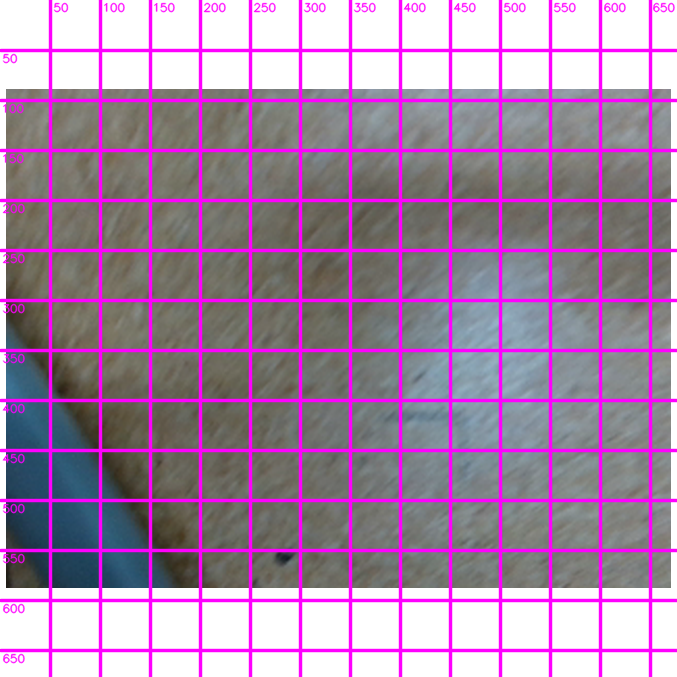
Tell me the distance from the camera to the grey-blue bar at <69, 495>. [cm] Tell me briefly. The camera is 11.8 cm from the grey-blue bar at <69, 495>.
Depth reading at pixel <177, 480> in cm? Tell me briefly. Looks like 13.9 cm.
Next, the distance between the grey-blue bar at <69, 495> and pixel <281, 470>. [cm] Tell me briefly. Looks like 4.1 cm.
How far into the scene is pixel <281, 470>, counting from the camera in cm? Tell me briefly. It's about 13.6 cm away.
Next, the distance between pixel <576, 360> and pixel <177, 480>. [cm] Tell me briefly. Roughly 8.7 cm in a straight line.
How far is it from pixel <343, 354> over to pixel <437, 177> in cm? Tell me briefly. I get 3.8 cm.
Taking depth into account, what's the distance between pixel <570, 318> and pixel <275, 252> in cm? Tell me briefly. Just about 5.8 cm.
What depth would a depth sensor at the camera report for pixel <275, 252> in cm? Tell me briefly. 12.1 cm, roughly.
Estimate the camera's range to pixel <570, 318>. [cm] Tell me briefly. 12.1 cm, roughly.
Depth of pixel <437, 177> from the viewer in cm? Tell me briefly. Depth: 11.5 cm.
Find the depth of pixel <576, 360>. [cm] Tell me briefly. 12.4 cm from the camera.
